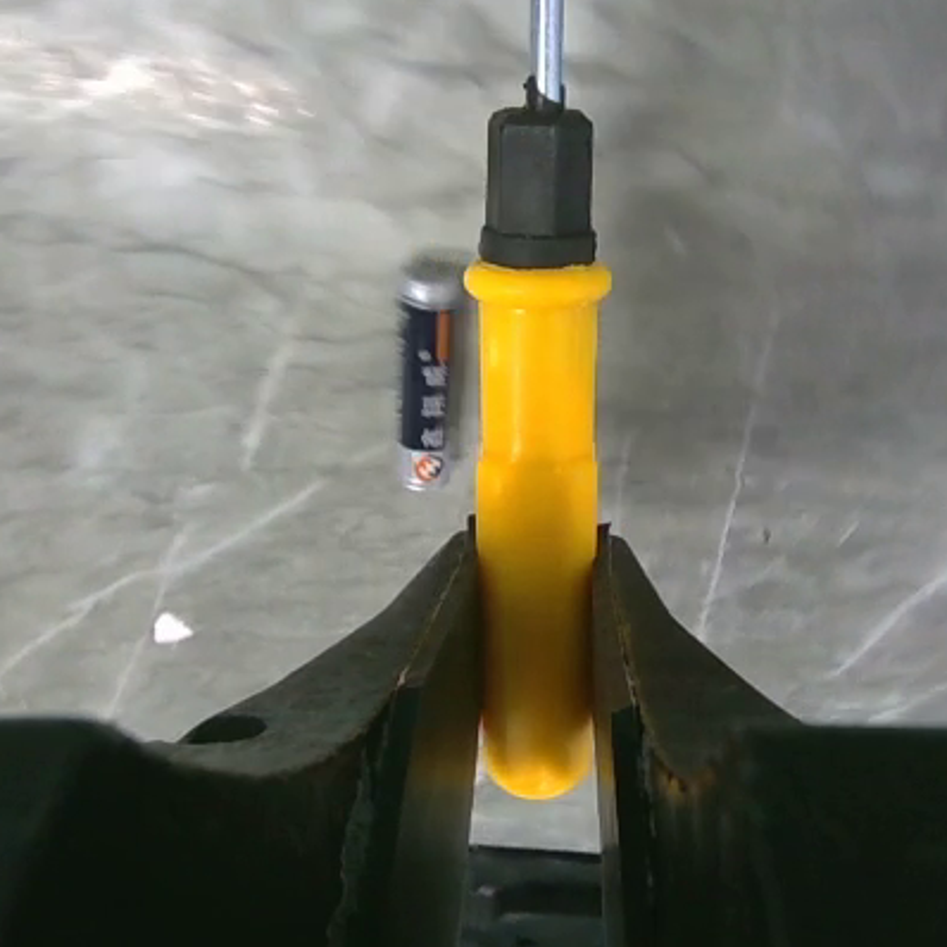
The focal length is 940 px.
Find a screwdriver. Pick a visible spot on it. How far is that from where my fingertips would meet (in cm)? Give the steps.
Where the fingertips would meet: at (538, 554), depth ~ 14.9 cm
Screwdriver: at (536, 281), depth ~ 11.4 cm
Ahead = object depth - fingertip depth = 11.4 - 14.9 = -3.5 cm
Right of the fingertips ~ 0.1 cm
Down from the fingertips ~ -3.7 cm
Distance = sqrt(ahead**2 + right**2 + down**2) = sqrt((-3.5)**2 + 0.1**2 + (-3.7)**2) = 5.1 cm
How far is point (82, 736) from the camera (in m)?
0.035
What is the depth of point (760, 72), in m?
0.142
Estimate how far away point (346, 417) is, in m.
0.175
